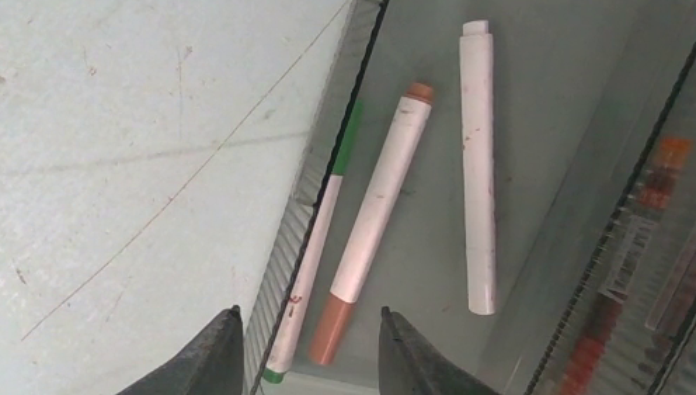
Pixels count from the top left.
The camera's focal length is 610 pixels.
Operator: Need to know the nearer one: the spot at pixel (517,138) or the spot at pixel (126,104). Tell me briefly.
Robot: The nearer one is the spot at pixel (126,104).
Operator: Compare the depth of the spot at pixel (187,47) and the spot at pixel (420,354). Which is farther? Tell me briefly.
Robot: The spot at pixel (187,47), by depth.
Operator: Of the two, the spot at pixel (153,14) and the spot at pixel (679,231), which one is farther back? Tell me briefly.
Robot: the spot at pixel (153,14)
Operator: Guess how far the spot at pixel (118,7) is from the lens. Give it in cm. Round it. Tell me briefly.
Robot: Maybe 23 centimetres.
Operator: If you stretched a string from the spot at pixel (187,47) straight to the spot at pixel (517,138), how long would it be in cm? Round it. Tell me briefly.
Robot: About 14 centimetres apart.
